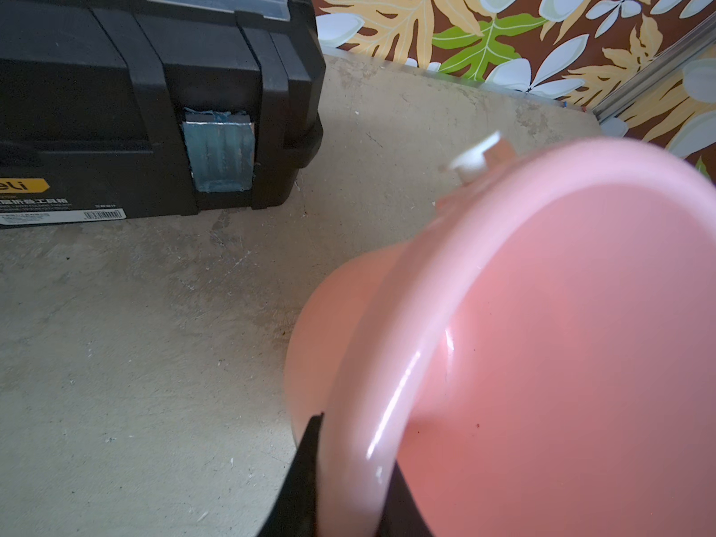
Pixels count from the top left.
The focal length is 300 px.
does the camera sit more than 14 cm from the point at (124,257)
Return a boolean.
True
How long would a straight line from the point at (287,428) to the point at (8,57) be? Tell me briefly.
~29.1 cm
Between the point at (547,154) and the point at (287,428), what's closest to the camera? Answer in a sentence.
It looks like the point at (547,154) is nearer.
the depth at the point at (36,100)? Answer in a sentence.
The depth is 15.3 cm.
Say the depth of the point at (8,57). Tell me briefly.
Looks like 13.3 cm.
